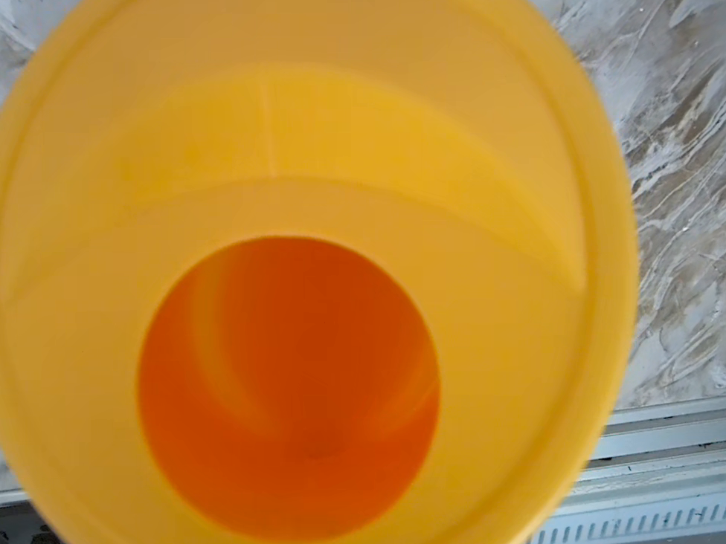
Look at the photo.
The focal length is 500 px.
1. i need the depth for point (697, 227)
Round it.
0.36 metres
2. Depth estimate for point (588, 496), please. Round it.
0.42 metres
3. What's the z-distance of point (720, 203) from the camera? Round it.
0.36 metres
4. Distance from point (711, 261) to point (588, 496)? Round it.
0.19 metres
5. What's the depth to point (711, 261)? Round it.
0.37 metres
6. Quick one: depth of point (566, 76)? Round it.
0.07 metres
